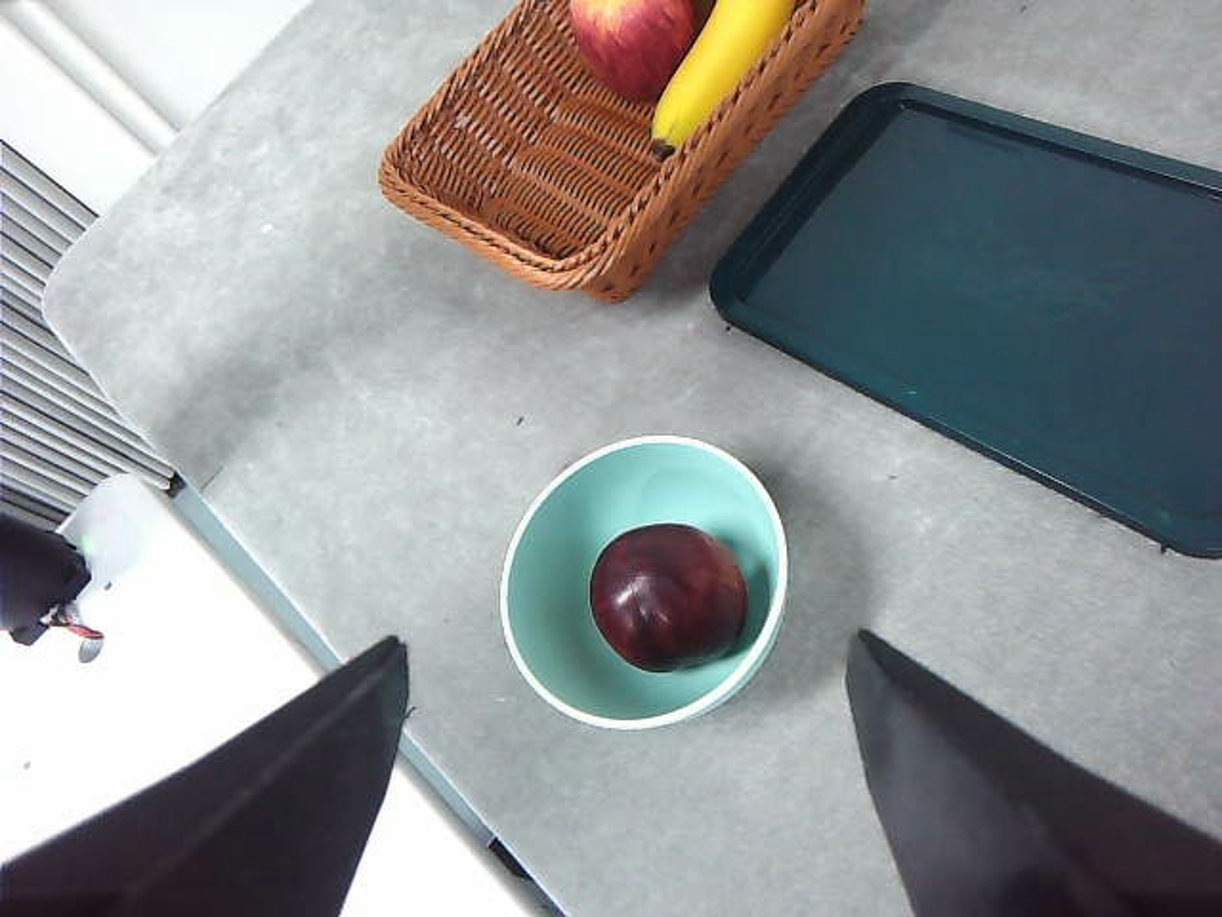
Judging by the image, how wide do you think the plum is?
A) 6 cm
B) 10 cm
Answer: A
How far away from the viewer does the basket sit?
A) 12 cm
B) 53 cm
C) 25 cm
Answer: B
